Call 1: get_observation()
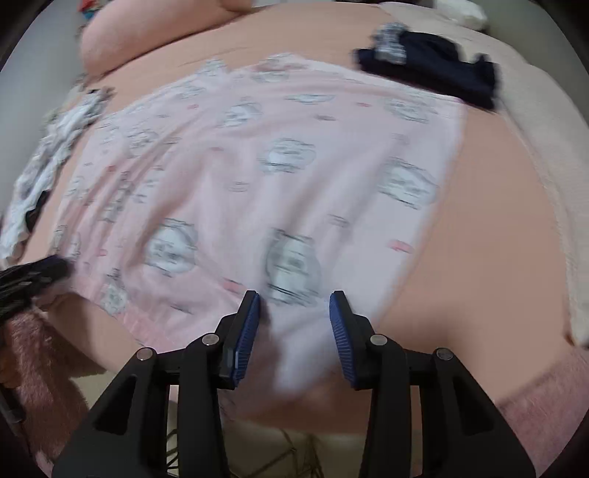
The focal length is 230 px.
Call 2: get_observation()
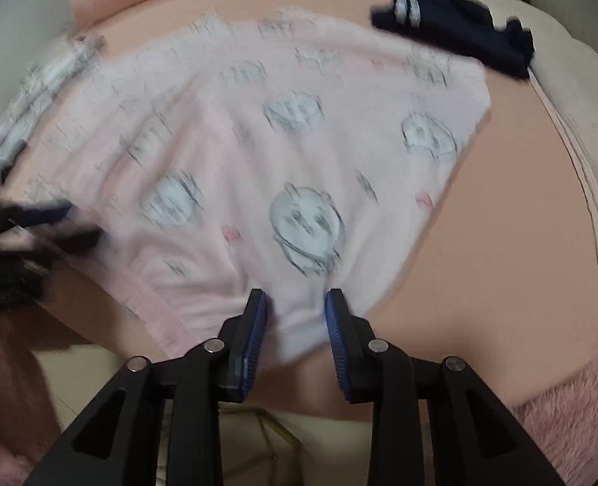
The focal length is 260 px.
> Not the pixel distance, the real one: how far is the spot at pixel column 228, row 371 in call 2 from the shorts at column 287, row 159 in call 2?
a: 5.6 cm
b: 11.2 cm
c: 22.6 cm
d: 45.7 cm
b
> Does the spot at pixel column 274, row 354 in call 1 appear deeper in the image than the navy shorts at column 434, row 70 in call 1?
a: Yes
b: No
b
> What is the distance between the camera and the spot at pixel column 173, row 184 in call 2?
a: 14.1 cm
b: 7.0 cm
a
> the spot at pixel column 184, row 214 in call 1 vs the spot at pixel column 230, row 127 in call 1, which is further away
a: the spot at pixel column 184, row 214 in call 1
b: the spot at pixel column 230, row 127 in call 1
b
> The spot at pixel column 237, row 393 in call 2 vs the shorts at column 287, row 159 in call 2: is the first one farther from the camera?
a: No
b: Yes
a
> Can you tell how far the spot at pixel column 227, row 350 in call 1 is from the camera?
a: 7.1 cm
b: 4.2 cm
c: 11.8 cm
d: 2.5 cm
a
